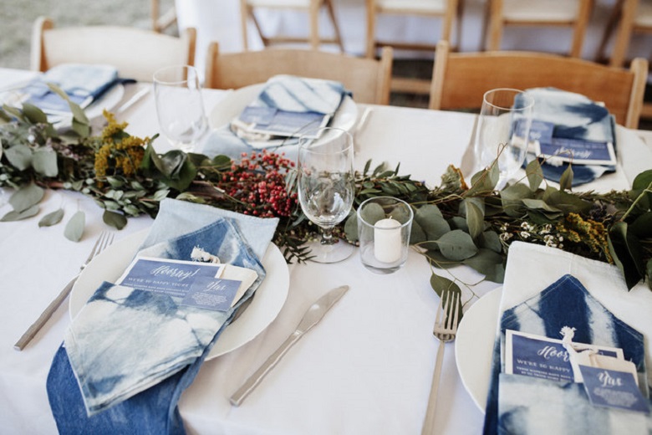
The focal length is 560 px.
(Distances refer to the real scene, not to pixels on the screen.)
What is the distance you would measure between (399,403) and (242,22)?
263 cm

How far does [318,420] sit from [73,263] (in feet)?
1.75

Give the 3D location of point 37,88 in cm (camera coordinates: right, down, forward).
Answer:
(-75, -34, 144)

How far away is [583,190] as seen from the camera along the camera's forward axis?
3.55 feet

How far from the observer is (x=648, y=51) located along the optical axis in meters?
2.90

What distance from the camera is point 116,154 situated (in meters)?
1.07

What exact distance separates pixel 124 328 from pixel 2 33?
4416 millimetres

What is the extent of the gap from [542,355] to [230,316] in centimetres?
41

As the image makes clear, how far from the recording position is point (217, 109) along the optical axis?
4.42ft

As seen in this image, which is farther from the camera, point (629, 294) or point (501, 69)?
point (501, 69)

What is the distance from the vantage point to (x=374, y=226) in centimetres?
87

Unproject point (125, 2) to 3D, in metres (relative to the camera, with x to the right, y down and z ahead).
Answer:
(-1.66, -1.79, 4.62)

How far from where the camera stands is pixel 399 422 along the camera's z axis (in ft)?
2.23

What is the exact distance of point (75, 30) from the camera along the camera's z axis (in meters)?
1.73

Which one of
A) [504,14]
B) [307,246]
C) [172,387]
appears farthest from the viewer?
[504,14]

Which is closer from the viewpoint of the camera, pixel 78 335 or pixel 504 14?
pixel 78 335

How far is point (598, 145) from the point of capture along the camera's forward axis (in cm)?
118

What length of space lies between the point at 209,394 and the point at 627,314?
563 millimetres

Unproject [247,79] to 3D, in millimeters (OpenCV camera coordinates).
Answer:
(-234, -409, 1644)

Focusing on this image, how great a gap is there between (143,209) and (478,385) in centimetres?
68

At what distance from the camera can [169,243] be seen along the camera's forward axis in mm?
907

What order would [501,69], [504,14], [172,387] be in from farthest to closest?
[504,14] > [501,69] > [172,387]

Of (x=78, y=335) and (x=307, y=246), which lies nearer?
(x=78, y=335)
